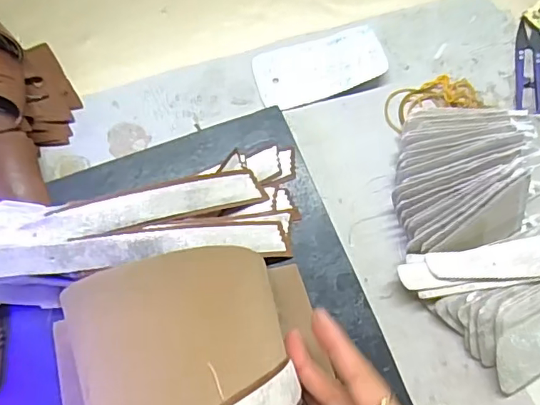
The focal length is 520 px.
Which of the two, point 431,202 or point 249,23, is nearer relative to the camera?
point 431,202

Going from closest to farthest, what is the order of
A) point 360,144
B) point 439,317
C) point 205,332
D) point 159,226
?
point 205,332, point 159,226, point 439,317, point 360,144

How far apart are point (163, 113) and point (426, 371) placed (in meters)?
0.274

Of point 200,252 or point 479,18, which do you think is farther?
point 479,18

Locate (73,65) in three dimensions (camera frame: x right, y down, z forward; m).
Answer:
(-0.158, -0.110, 0.429)

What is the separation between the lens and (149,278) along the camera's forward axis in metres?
0.226

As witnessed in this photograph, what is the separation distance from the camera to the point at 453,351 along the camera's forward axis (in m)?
0.362

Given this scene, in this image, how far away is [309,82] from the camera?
417 millimetres

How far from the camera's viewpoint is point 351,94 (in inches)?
16.37

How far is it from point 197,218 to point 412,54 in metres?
0.227

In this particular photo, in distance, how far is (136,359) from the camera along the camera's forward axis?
22.4 centimetres

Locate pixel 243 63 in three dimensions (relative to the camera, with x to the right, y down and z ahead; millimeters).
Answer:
(-21, -112, 425)

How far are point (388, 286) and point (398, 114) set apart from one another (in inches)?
5.38

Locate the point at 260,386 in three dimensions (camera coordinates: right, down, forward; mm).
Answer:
(-4, 82, 232)

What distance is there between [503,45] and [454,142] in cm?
12.7

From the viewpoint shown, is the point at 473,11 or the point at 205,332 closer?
the point at 205,332

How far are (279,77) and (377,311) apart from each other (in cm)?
19.7

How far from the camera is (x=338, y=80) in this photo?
414 mm

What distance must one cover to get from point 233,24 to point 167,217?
0.195 metres

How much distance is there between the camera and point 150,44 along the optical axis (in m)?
0.436

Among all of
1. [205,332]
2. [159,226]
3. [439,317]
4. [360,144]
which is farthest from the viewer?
[360,144]

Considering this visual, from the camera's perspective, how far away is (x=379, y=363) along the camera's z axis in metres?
0.340

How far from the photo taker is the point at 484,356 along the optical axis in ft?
1.146
